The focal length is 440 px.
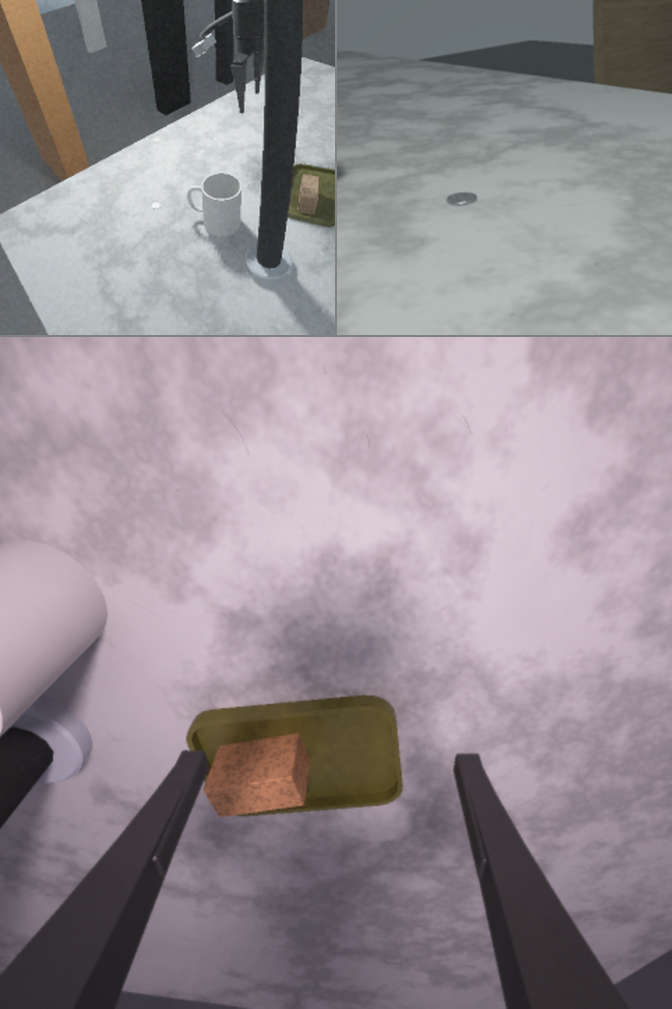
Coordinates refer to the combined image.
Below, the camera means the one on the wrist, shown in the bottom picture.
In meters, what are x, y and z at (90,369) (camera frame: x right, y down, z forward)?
(-0.132, -0.163, 0.250)

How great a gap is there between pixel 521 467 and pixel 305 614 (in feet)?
0.56

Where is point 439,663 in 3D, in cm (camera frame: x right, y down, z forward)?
(8.1, -0.7, 34.4)

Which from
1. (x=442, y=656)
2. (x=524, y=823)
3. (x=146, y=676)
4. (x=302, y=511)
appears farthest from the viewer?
(x=524, y=823)

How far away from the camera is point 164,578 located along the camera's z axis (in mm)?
316

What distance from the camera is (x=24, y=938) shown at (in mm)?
624

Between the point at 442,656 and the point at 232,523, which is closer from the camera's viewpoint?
the point at 232,523

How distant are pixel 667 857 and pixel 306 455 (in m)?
0.55

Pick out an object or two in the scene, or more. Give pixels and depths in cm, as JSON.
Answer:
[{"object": "tray", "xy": [330, 741], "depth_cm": 39.2}, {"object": "box", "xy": [257, 776], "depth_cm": 35.6}]

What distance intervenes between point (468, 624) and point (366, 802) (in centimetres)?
19.8

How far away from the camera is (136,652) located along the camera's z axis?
13.89 inches

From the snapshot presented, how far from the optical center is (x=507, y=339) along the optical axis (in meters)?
0.23

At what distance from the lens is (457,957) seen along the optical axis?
624mm

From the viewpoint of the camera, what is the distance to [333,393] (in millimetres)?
247

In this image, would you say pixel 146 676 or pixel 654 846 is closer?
pixel 146 676

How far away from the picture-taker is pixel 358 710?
1.165ft

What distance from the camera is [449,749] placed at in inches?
15.55

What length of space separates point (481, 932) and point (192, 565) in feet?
1.90
